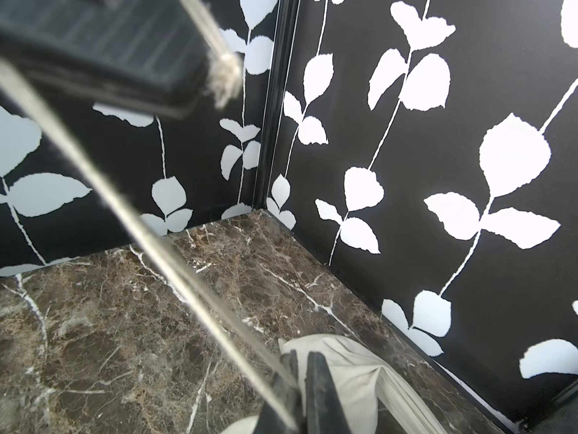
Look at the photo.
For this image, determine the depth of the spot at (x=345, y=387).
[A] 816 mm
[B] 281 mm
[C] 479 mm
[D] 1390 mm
B
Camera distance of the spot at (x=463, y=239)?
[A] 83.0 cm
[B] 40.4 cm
B
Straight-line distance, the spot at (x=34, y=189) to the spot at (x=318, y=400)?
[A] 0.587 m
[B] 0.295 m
A
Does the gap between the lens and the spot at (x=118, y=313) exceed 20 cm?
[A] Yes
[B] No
A
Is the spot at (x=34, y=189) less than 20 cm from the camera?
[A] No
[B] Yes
A
